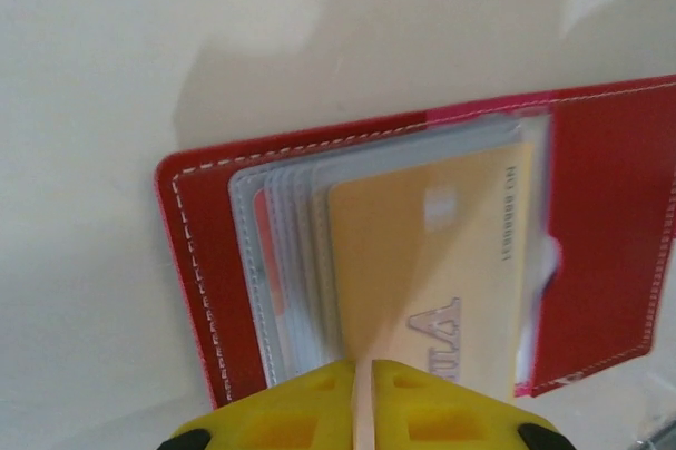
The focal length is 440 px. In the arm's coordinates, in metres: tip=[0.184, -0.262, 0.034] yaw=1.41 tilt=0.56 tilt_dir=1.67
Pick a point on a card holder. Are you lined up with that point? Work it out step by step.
Card holder: at (613, 230)
Spot straight below the gripper: (326, 341)
Offset right in the image ~ 0.102 m
Offset up in the image ~ 0.013 m
Image right, in the arm's axes = (cos(yaw), sin(yaw)) = (cos(1.41), sin(1.41)) = (0.160, 0.987)
Image up, in the arm's axes = (-sin(yaw), cos(yaw)) = (-0.987, 0.160)
Move = offset right * image right + offset up * image up = 0.102 * (0.160, 0.987) + 0.013 * (-0.987, 0.160) = (0.003, 0.103) m
Goal = tip + move = (0.184, -0.262) + (0.003, 0.103) = (0.187, -0.159) m
Distance to move = sqrt(0.003**2 + 0.103**2) = 0.103 m
Lined up (within 0.02 m)? 0.103 >= 0.02, so no
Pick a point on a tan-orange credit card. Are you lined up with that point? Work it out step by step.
Tan-orange credit card: at (423, 275)
Spot straight below the gripper: (326, 341)
Offset right in the image ~ 0.018 m
Offset up in the image ~ 0.019 m
Image right, in the arm's axes = (cos(yaw), sin(yaw)) = (cos(1.41), sin(1.41)) = (0.160, 0.987)
Image up, in the arm's axes = (-sin(yaw), cos(yaw)) = (-0.987, 0.160)
Move = offset right * image right + offset up * image up = 0.018 * (0.160, 0.987) + 0.019 * (-0.987, 0.160) = (-0.016, 0.021) m
Goal = tip + move = (0.184, -0.262) + (-0.016, 0.021) = (0.168, -0.241) m
Distance to move = sqrt((-0.016)**2 + 0.021**2) = 0.026 m
Lined up (within 0.02 m)? 0.026 >= 0.02, so no
